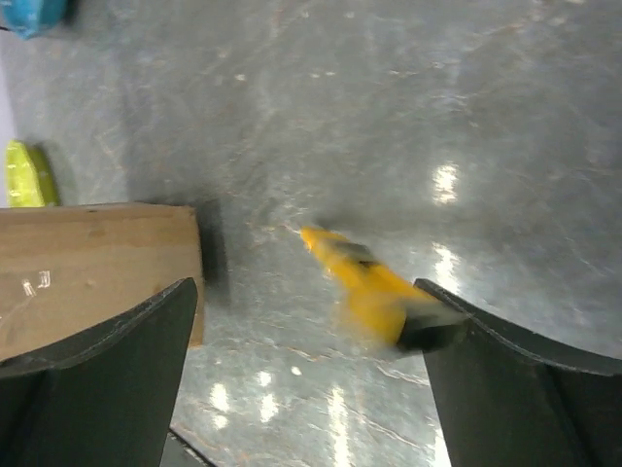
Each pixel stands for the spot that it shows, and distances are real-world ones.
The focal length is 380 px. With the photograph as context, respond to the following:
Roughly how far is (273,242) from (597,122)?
18.3 centimetres

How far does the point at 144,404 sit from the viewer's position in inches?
3.97

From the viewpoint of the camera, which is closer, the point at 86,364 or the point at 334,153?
the point at 86,364

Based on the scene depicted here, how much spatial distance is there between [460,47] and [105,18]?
0.347 meters

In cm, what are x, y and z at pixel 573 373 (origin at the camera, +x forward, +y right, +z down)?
(6.0, 4.2, 2.2)

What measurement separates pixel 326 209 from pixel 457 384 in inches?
5.28

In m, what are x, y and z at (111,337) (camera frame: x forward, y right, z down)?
(0.090, -0.047, 0.024)

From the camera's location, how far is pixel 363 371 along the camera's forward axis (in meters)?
0.227

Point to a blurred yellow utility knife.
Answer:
[374, 287]

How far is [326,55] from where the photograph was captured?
0.203 m

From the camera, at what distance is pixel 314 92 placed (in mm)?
213

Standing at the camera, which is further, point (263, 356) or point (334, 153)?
point (263, 356)

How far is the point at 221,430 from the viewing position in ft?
1.169

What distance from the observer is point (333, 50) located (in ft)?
0.654

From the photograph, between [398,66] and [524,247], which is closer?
[524,247]

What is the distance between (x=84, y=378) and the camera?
7.4 centimetres

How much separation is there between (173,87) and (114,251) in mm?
145

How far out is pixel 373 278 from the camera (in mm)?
130
